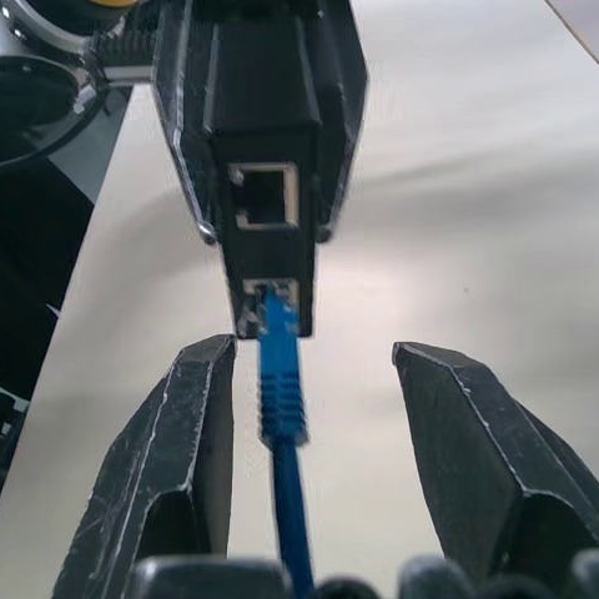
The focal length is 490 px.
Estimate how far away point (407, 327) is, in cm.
24.2
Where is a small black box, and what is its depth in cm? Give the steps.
Pixel: (265, 139)
Opposite edges: (216, 177), (317, 177)
Span in pixels = 317 - 216 = 101 px
True span: about 1.7 cm
Distance = focal length * true span / span in pixels = 490 * 1.7 / 101 = 8.2 cm
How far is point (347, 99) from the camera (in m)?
0.10
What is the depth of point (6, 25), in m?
0.23
